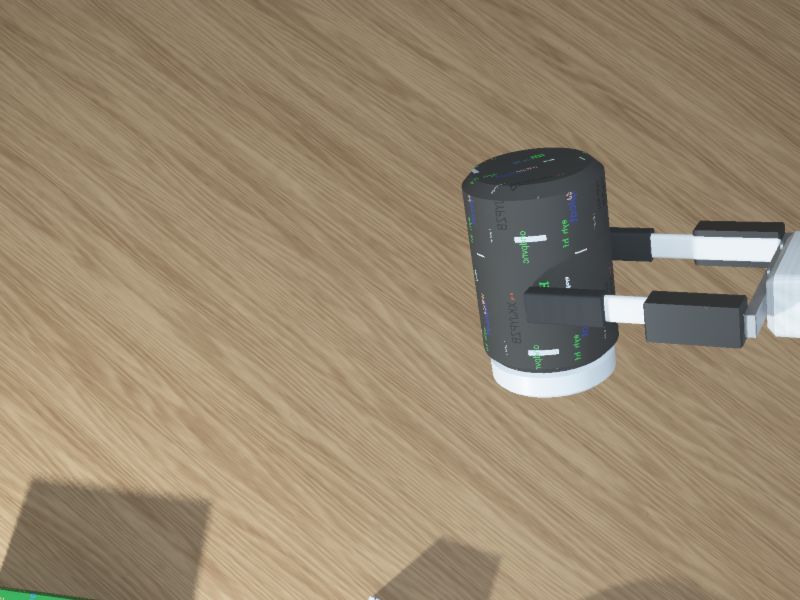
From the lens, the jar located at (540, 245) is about 575 millimeters away.
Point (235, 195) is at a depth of 946 millimeters.
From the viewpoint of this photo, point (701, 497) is 874 millimeters away.
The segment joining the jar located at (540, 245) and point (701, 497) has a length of 385 millimeters.
